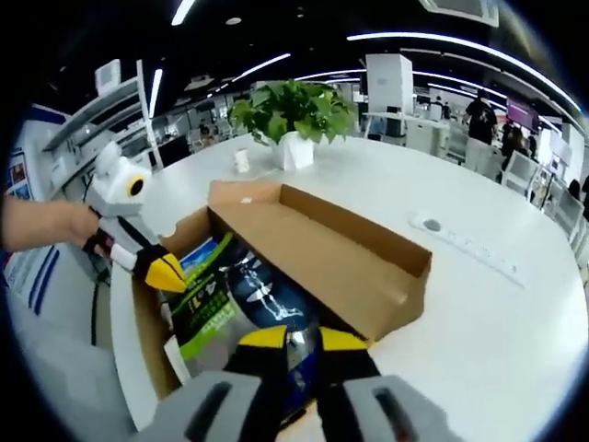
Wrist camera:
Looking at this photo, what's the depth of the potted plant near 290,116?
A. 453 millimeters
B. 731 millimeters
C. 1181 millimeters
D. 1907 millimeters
A. 453 millimeters
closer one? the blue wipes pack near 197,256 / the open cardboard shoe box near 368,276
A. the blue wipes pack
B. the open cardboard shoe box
B. the open cardboard shoe box
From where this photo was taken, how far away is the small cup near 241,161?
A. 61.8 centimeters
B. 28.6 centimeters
A. 61.8 centimeters
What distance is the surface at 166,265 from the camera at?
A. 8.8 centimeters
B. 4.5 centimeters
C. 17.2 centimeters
C. 17.2 centimeters
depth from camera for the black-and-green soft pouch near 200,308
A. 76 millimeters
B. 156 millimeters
B. 156 millimeters
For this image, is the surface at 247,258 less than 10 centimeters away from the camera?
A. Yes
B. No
B. No
